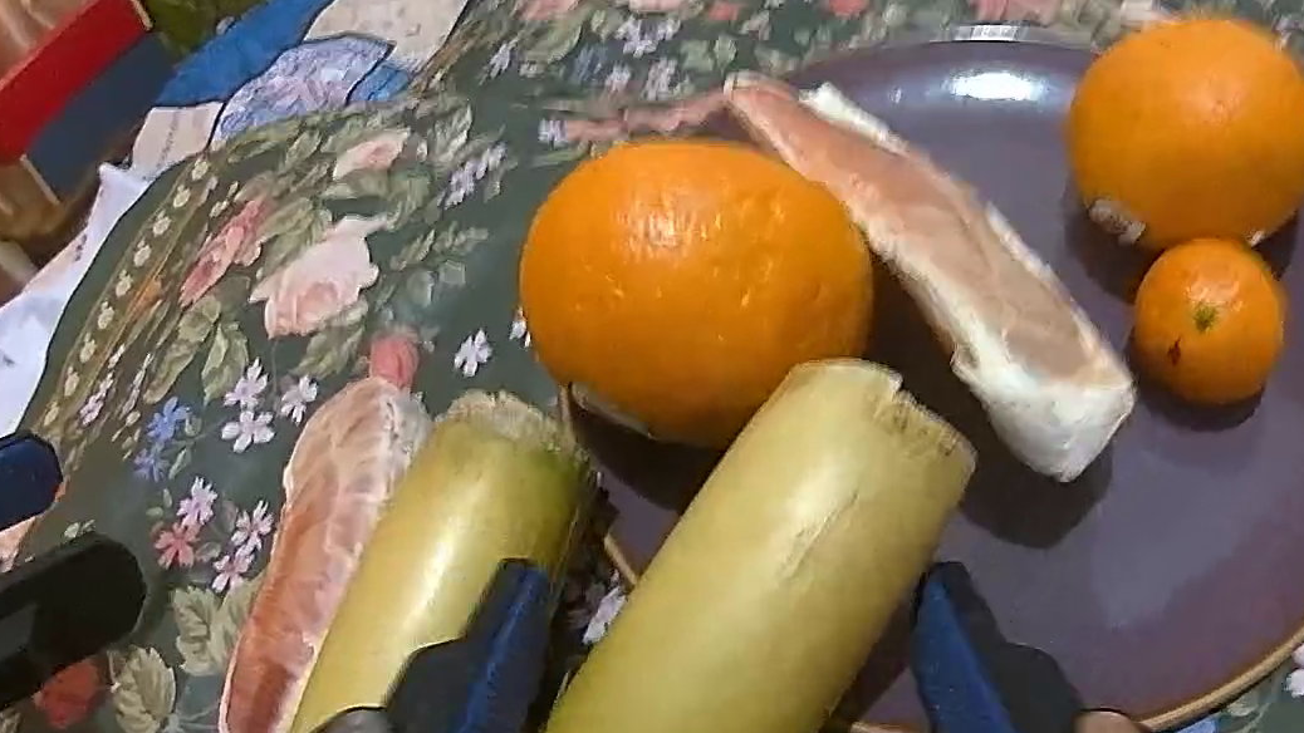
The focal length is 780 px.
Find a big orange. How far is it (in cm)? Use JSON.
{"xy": [682, 275], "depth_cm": 12.4}
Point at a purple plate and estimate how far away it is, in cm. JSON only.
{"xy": [1171, 575], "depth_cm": 12.4}
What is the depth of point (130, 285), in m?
0.29
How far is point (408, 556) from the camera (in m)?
0.12
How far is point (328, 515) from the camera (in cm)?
15.0
